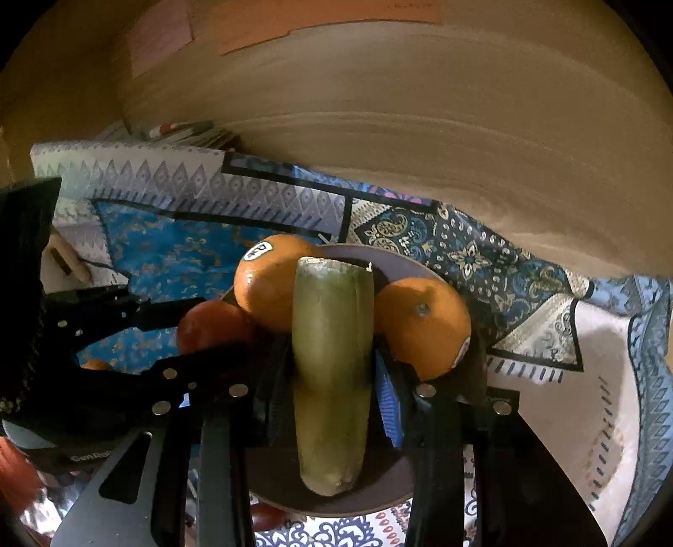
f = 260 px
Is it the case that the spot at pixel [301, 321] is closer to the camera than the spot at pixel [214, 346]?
yes
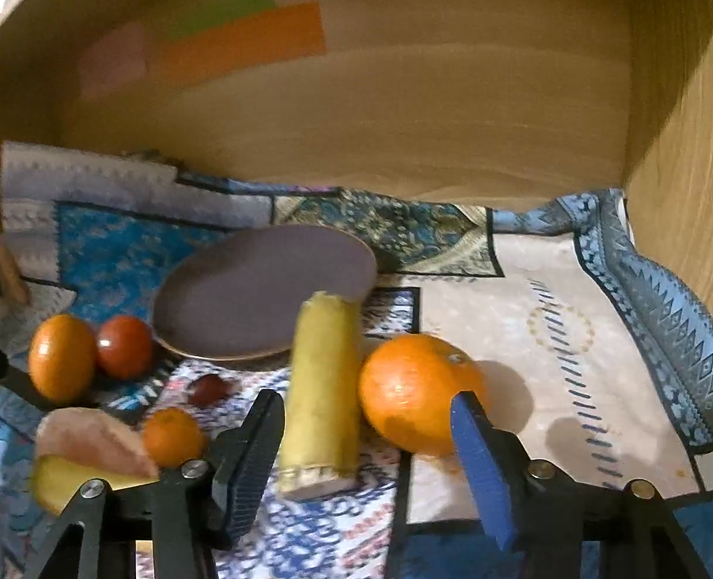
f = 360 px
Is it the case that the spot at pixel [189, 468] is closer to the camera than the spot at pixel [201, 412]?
yes
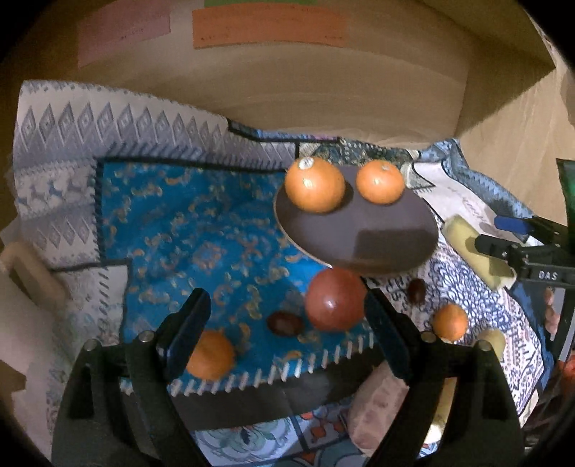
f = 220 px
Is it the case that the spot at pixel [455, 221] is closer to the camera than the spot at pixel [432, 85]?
yes
